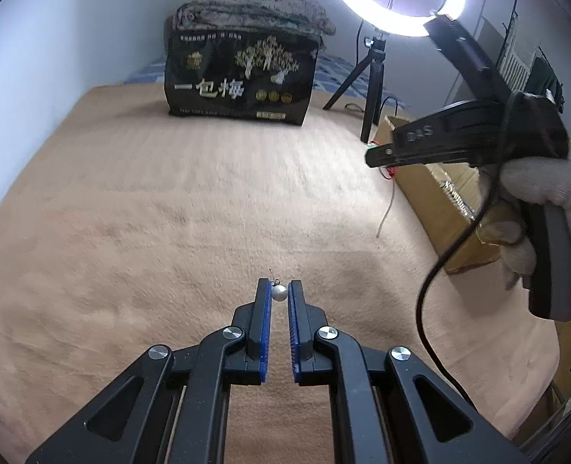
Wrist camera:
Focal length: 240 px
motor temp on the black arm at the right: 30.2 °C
How far is the point at (346, 318) from where the picture was taken?
It's 177 mm away.
Say how far the point at (255, 71) is from the pearl earring at (279, 292).
Around 330 mm, point to point.
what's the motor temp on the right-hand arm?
30.2 °C
From this vantage point, how far off is the point at (212, 110)?
Looks like 328 mm.
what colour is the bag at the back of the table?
mostly black
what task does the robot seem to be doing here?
picking up a small pearl-like item
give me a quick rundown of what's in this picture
A black two-fingered gripper holds a small shiny white bead-like item over a wooden table, with another black robot arm at the right, an open cardboard box, and a black patterned bag and a lit lamp at the back.
Pick the farther one: the point at (197, 173) or the pearl earring at (279, 292).
I think the point at (197, 173).
